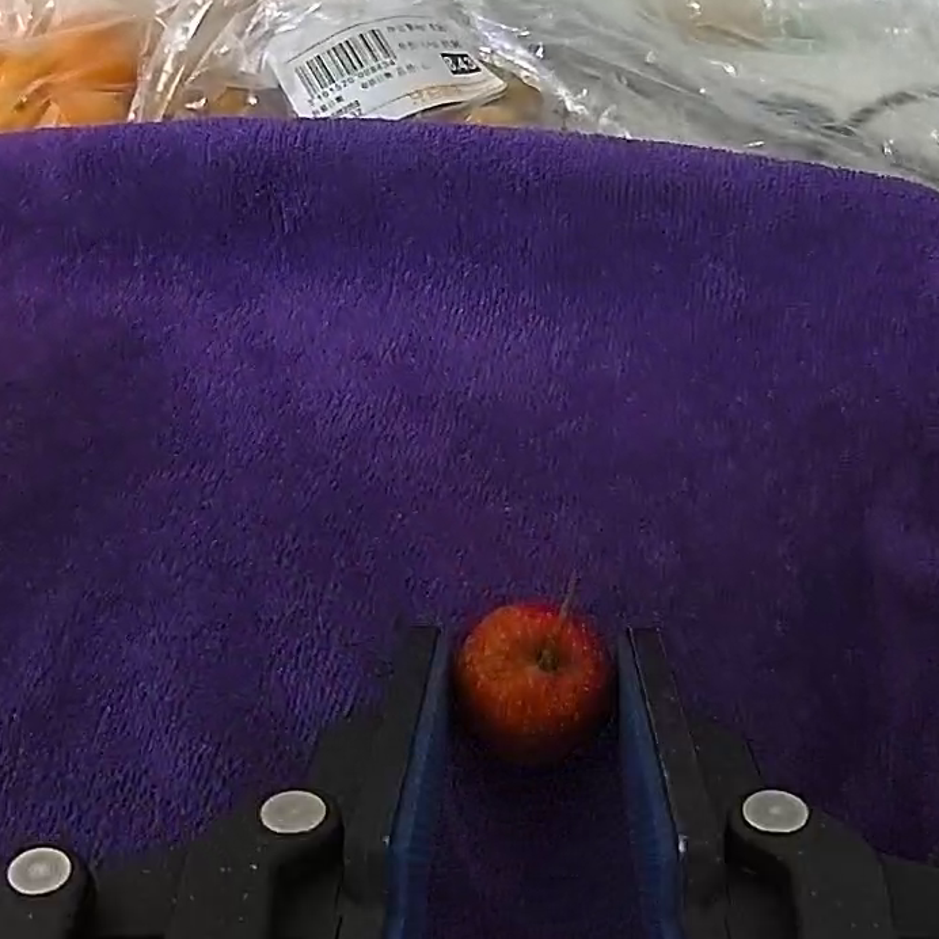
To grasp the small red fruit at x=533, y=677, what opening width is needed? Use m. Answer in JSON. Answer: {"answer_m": 0.023}
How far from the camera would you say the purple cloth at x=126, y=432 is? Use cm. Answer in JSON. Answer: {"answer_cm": 15.7}
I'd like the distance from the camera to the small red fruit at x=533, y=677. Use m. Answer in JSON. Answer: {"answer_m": 0.110}
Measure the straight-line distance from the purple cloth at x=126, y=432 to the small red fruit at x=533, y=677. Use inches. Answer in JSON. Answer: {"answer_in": 4.0}
